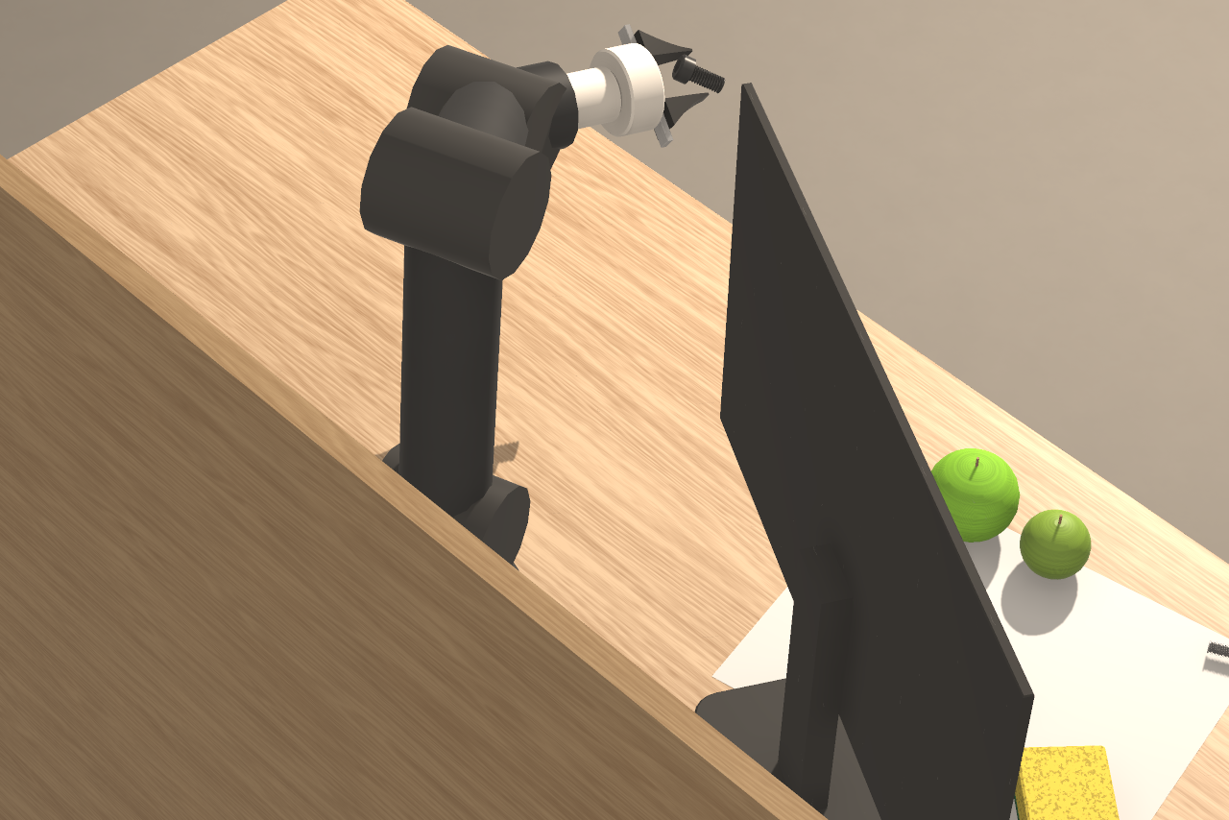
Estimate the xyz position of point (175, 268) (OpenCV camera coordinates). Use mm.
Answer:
(-425, -137, 2769)

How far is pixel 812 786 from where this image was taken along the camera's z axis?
2307 millimetres

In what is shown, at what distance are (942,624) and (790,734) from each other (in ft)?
1.306

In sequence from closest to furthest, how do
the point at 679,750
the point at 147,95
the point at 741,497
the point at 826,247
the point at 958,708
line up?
the point at 679,750 < the point at 958,708 < the point at 826,247 < the point at 741,497 < the point at 147,95

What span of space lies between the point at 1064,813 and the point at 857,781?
171 millimetres

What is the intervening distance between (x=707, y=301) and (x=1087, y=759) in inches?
25.21

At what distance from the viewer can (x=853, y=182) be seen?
3871mm

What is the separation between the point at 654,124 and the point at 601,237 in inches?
10.59

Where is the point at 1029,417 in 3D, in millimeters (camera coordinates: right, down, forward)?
(519, 9, 3580)

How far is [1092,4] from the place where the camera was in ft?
13.592

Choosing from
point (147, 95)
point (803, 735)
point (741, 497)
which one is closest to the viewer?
point (803, 735)

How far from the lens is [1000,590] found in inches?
98.81

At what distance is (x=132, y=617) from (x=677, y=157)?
5.899 feet

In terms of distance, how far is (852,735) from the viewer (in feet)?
7.285

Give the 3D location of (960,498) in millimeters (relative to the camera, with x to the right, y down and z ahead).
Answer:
(302, 77, 2495)

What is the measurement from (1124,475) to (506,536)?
4.414 feet

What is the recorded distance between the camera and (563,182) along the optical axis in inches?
112.67

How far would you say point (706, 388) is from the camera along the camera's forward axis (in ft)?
8.763

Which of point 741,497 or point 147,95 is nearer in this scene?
point 741,497

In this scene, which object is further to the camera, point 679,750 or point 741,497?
point 741,497

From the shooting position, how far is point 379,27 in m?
3.023

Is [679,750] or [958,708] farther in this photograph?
[958,708]

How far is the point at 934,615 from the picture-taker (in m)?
1.946
